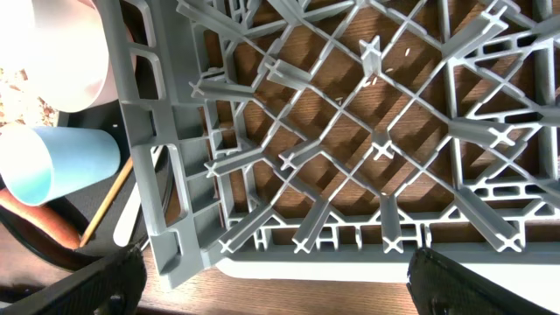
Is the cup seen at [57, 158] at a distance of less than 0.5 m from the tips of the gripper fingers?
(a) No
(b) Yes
(b)
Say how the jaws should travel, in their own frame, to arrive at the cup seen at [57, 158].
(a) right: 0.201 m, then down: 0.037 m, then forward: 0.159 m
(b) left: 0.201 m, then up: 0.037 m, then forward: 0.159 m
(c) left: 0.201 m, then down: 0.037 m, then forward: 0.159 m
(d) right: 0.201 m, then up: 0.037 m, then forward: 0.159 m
(c)
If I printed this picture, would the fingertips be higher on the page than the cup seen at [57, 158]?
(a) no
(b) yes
(a)
